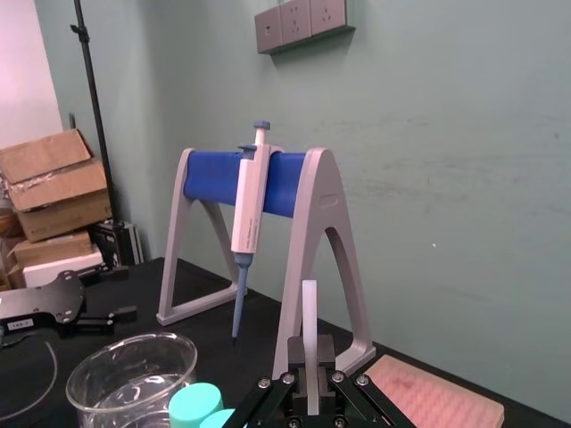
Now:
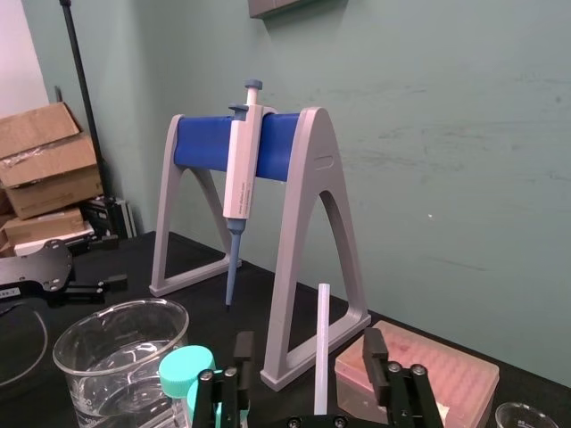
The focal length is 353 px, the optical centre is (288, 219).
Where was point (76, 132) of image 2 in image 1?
[87, 157]
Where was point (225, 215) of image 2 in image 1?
[233, 249]
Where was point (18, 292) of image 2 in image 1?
[31, 324]
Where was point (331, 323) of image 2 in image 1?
[337, 355]
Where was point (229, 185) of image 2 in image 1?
[237, 221]
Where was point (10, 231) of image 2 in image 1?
[19, 254]
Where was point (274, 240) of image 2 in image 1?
[279, 266]
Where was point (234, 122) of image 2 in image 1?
[242, 161]
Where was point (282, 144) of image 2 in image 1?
[289, 182]
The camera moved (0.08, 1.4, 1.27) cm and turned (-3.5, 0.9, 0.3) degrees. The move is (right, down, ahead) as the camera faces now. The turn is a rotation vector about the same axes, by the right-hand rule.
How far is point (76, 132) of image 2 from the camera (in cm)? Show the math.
Same point in image 1: (87, 157)
Lens distortion: small
Corrected for the turn = (87, 157) rotated by (3.5, -0.9, -0.3) degrees = (77, 135)
Parallax in y = 135 − 132 = 3 px, too small to triangulate
Depth by eye ≈ 161.6 cm
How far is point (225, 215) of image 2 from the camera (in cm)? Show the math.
Same point in image 1: (233, 249)
Lens distortion: small
Corrected for the turn = (233, 249) rotated by (3.5, -0.9, -0.3) degrees = (228, 228)
Parallax in y = 228 − 215 = 13 px
Pixels from centre = 228 − 219 = 9 px
Depth = (focal length × move down − pixels from centre × move ahead) / parallax = (353 × 1.4 − 9 × 1.27) / 13 = (494.2 − 11.43) / 13 = 482.77 / 13 = 37.1 cm
